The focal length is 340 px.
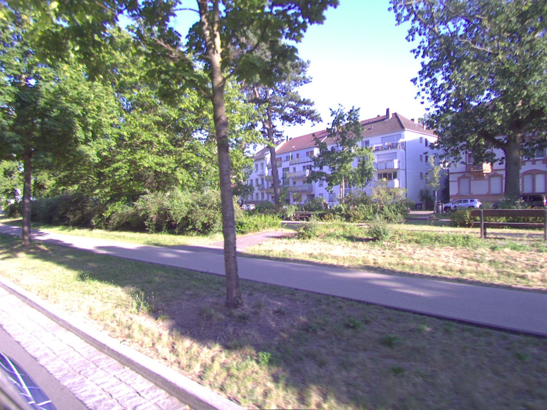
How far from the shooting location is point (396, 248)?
854 centimetres

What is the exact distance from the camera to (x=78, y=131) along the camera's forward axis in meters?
10.7

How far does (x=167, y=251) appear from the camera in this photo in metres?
10.8

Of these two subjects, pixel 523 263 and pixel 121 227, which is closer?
pixel 523 263

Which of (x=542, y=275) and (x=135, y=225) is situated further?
(x=135, y=225)

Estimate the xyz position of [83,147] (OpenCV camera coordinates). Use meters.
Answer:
(-6.42, -1.91, 11.84)

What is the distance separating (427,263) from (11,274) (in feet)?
29.7

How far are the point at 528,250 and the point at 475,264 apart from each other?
167cm

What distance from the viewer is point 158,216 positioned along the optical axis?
15.8 meters

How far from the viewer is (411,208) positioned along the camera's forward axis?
984 inches

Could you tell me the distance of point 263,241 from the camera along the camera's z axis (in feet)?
39.2

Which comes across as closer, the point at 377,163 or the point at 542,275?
the point at 542,275

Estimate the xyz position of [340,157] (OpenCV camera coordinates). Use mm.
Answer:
(8713, -5956, 43836)

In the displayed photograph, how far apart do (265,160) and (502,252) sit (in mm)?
70881

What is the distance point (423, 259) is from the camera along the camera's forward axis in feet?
23.9

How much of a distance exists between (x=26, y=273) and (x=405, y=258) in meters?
8.59

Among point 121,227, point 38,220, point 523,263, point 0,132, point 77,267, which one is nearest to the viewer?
point 523,263

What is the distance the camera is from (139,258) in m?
9.53

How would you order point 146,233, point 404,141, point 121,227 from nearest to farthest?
point 146,233
point 121,227
point 404,141

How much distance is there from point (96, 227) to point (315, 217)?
614 inches

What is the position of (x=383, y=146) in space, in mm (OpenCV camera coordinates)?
(17451, -8970, 53109)

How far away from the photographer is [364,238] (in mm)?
10306

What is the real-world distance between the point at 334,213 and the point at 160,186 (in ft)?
45.8
